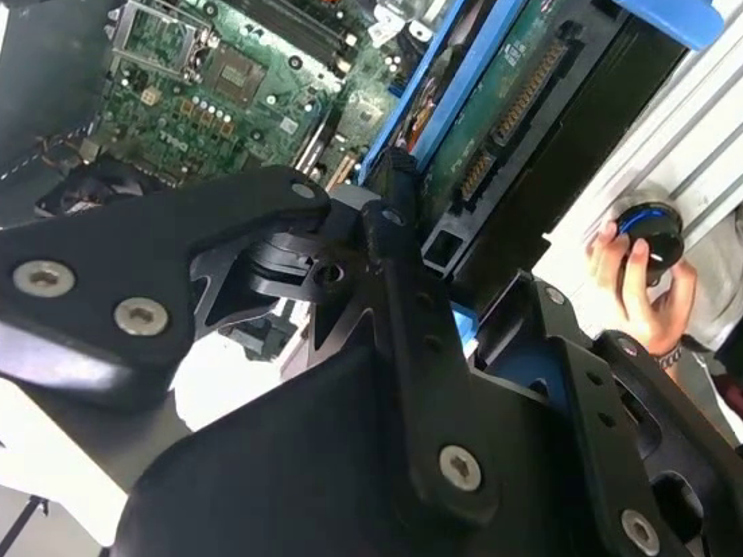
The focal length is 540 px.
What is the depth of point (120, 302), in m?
0.068
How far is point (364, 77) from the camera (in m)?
0.438
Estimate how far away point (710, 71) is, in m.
0.445
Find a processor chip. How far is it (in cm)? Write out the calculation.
Position in the image: (233, 76)
Edge pixels: (210, 63), (257, 87)
Size in pixels = sqrt((257 - 210)^2 + (87 - 63)^2) = 53 px
Real size ≈ 4.1 cm
Distance = focal length * real size / size in pixels = 540 * 4.1 / 53 = 41.8 cm
